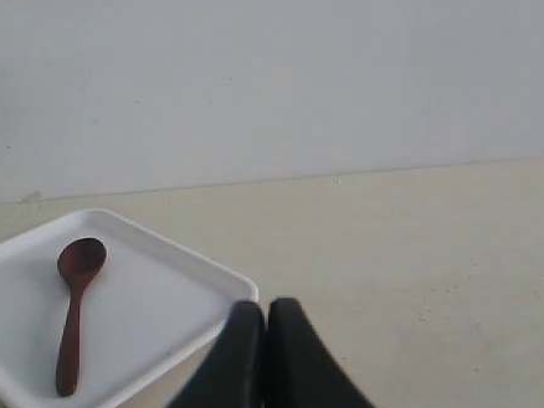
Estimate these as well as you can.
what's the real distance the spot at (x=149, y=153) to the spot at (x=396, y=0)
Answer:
~30.5 centimetres
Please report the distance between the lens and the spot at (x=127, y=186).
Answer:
~68.8 centimetres
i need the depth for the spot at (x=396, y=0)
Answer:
~60.8 centimetres
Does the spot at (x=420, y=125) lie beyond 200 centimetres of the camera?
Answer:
no
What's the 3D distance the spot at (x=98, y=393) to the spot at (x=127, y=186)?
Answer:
~31.5 centimetres
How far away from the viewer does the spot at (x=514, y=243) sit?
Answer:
~55.4 centimetres
